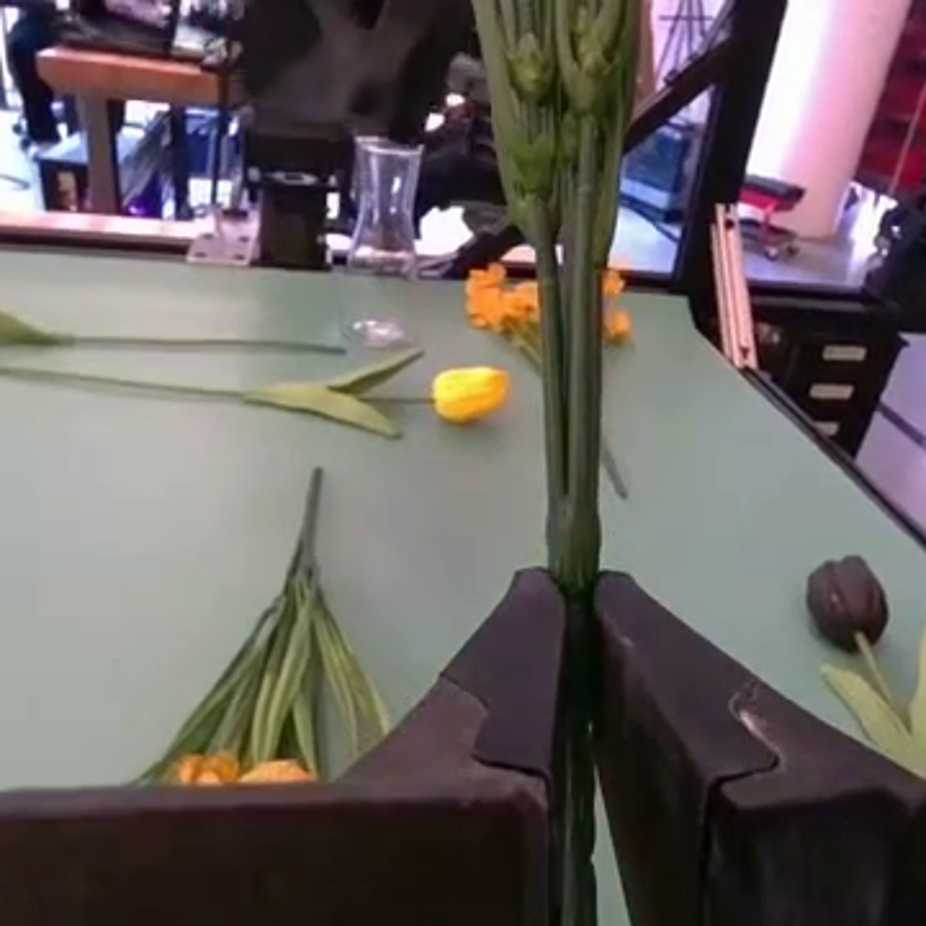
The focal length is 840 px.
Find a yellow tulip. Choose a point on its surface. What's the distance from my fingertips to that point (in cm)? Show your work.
Where the fingertips would meet: at (577, 616), depth ≈ 11.0 cm
Yellow tulip: at (472, 389), depth ≈ 52.3 cm
Ahead = object depth − fingertip depth = 52.3 − 11.0 = 41.3 cm
Right of the fingertips ≈ -2.8 cm
Down from the fingertips ≈ -7.0 cm
Total distance = √(ahead² + right² + down²) = √(41.3² + (-2.8)² + (-7.0)²) = 42.0 cm
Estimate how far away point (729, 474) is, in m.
0.522
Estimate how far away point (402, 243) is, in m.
0.719
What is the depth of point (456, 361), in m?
0.609
